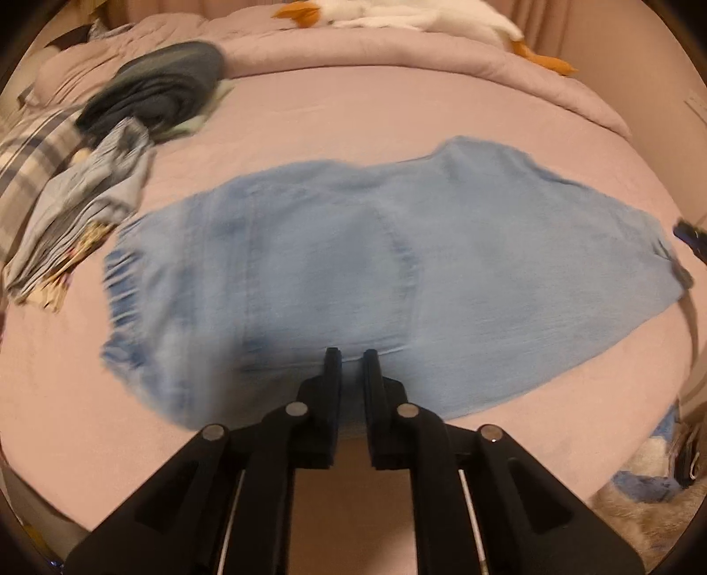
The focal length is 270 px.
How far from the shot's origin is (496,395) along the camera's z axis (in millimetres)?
122

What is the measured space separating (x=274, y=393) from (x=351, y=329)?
0.048 metres

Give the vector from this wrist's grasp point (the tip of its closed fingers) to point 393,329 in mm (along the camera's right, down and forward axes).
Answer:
(20, -14, 3)

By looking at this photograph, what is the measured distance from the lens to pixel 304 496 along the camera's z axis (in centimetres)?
9.8

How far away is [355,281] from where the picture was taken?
0.141 metres

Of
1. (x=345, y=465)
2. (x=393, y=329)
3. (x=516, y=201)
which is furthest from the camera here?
(x=516, y=201)

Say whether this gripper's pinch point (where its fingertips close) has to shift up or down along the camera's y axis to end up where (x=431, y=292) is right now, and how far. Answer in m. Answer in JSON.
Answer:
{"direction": "up", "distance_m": 0.033}

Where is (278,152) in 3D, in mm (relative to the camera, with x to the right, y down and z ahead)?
(-71, -127, 222)

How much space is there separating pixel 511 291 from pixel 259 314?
0.148 m

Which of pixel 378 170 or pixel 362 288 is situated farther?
pixel 378 170

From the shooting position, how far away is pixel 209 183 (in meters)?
0.200

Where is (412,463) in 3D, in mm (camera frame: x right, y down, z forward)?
(16, 49, 63)

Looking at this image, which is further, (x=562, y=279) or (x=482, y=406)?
(x=562, y=279)

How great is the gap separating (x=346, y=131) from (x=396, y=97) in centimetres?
13.4

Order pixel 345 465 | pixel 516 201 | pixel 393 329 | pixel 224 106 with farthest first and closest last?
pixel 224 106
pixel 516 201
pixel 393 329
pixel 345 465

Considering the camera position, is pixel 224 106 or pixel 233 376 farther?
pixel 224 106

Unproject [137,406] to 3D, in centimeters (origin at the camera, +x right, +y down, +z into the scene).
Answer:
(-12.8, 7.0, 10.9)

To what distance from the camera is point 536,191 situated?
20.2cm

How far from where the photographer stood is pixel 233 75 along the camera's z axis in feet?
1.133

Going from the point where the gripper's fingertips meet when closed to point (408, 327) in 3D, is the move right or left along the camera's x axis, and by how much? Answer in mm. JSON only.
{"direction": "right", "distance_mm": 28}

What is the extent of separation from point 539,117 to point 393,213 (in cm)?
44.4

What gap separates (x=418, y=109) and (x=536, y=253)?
0.241 metres

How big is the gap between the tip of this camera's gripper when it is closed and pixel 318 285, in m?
0.041

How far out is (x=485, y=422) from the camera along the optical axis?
0.116 m

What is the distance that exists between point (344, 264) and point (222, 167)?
168mm

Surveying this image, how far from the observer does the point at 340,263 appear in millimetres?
144

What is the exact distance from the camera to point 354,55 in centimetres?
35.7
